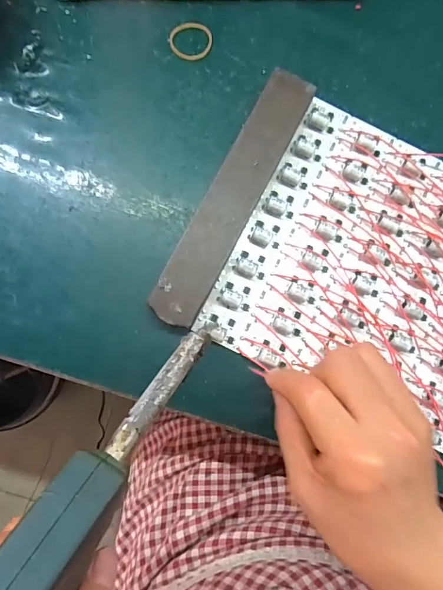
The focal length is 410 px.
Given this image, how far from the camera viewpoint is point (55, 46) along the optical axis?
1.004 ft

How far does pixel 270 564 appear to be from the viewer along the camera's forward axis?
0.966ft

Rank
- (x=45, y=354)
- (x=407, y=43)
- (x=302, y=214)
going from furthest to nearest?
(x=407, y=43)
(x=302, y=214)
(x=45, y=354)

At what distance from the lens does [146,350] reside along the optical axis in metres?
0.277

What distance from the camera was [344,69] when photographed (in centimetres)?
32.4

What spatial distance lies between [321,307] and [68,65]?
25.9cm

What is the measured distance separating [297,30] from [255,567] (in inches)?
16.08

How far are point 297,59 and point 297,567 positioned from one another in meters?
0.376

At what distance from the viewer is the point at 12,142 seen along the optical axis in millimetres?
291

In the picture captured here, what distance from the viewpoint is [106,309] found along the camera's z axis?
280 mm

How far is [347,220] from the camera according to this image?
303 mm

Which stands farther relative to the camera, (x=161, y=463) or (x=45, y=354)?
(x=161, y=463)

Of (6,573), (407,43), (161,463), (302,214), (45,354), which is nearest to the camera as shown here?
(6,573)

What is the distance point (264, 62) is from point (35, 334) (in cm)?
26.5

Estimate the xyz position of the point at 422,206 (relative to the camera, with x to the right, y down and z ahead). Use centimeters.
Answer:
(15.3, -6.7, 31.0)

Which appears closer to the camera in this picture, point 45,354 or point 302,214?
point 45,354

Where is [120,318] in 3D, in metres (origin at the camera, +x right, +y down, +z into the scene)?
(-0.069, 0.016, 0.279)

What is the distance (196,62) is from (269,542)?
37.1 centimetres

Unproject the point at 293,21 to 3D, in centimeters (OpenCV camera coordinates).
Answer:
(5.7, -21.6, 32.3)

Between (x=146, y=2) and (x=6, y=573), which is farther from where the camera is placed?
(x=146, y=2)

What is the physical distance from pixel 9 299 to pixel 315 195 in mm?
229

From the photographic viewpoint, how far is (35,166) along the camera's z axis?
0.289m

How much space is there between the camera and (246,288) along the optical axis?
29.0 centimetres
